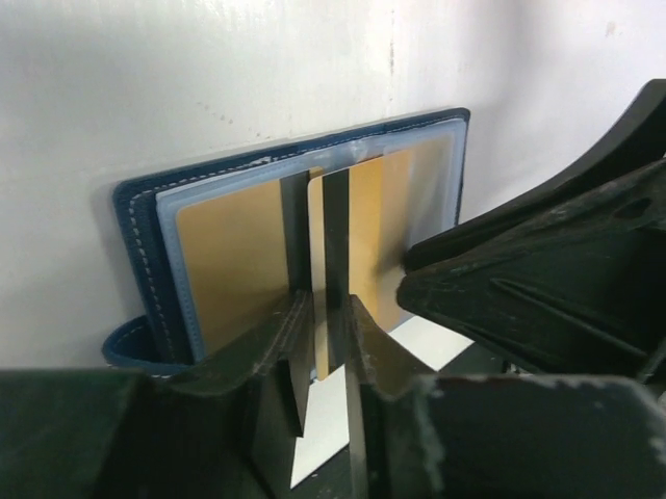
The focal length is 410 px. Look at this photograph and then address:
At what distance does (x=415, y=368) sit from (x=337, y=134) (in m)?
0.094

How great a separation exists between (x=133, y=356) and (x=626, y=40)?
0.397 m

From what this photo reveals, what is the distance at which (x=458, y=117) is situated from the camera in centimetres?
18.2

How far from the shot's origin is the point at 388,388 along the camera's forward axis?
0.066 meters

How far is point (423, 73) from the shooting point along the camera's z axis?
166mm

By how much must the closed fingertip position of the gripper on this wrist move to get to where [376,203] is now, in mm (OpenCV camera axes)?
(22, -35, 9)

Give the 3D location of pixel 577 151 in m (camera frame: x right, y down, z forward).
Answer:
(0.191, -0.079, 0.310)

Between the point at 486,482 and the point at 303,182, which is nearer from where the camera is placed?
the point at 486,482

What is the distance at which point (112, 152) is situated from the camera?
0.102 m

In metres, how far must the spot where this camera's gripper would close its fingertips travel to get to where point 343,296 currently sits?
0.017

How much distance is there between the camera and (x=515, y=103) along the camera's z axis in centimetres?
22.4

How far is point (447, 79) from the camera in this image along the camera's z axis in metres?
0.178

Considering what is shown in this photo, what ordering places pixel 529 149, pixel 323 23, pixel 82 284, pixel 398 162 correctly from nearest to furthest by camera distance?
pixel 82 284
pixel 323 23
pixel 398 162
pixel 529 149

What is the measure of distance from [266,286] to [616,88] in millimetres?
351

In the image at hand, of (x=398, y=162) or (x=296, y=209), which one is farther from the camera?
(x=398, y=162)

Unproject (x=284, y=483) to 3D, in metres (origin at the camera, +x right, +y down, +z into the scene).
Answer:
(-0.011, 0.057, 0.099)

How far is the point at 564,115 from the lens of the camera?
0.896ft

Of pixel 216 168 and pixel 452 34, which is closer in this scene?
pixel 216 168

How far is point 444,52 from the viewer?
0.171 metres

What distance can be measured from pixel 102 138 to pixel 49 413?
0.086 metres

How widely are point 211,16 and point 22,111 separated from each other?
5.2 centimetres

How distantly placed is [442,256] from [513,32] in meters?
0.128

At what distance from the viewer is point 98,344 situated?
4.47 inches

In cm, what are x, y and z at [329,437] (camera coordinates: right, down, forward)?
(-0.1, 9.4, 20.6)

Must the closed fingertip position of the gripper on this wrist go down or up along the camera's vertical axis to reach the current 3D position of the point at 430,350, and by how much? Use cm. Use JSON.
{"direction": "down", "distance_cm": 4.5}

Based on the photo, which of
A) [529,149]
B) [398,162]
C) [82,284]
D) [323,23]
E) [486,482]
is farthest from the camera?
[529,149]

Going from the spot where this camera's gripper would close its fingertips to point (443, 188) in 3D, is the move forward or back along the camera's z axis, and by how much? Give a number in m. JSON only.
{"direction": "forward", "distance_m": 0.039}
